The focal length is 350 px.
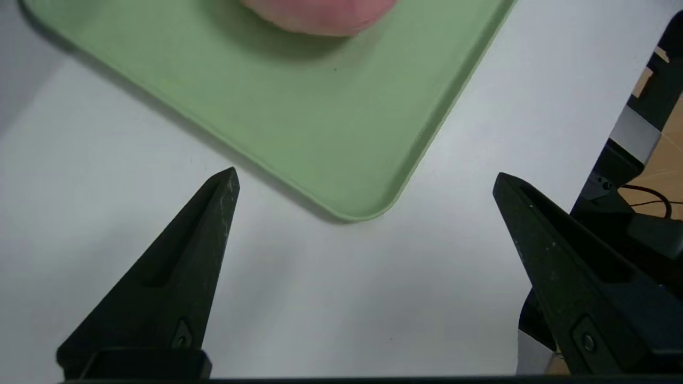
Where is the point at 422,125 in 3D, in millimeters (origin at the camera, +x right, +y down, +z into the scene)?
(61, -52, 259)

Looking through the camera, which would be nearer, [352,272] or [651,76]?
[352,272]

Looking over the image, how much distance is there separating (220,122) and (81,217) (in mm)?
104

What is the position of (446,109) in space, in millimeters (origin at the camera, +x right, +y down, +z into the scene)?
(79, -63, 257)

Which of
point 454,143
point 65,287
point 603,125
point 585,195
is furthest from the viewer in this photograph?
point 585,195

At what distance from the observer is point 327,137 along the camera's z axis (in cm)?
24.4

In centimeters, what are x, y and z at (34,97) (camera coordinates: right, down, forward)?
(-18.8, -6.0, 21.0)

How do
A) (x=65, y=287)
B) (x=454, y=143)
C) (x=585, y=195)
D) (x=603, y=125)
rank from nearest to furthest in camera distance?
(x=65, y=287) → (x=454, y=143) → (x=603, y=125) → (x=585, y=195)

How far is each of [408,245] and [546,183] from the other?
13.2 centimetres

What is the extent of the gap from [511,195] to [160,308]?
102mm

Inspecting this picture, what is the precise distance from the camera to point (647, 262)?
0.29m

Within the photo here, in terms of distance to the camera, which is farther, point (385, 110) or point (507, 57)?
point (507, 57)

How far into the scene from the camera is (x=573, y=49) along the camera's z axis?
0.962ft

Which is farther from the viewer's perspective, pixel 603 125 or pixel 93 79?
pixel 603 125

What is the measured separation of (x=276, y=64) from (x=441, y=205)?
15.8 cm

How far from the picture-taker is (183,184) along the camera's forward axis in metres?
0.23

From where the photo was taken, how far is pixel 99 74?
0.714 ft

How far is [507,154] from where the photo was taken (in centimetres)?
27.6

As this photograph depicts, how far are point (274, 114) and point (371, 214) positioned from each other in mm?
96

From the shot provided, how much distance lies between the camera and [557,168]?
28.6 centimetres

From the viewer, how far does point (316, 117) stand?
243 mm

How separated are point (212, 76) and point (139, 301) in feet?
0.64

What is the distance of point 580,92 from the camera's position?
0.29m
